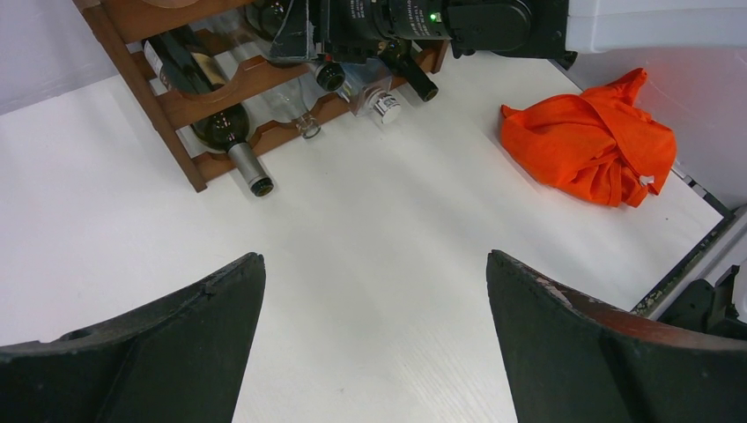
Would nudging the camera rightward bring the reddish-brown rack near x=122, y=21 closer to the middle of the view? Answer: no
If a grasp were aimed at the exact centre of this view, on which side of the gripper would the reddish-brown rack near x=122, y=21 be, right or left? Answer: left
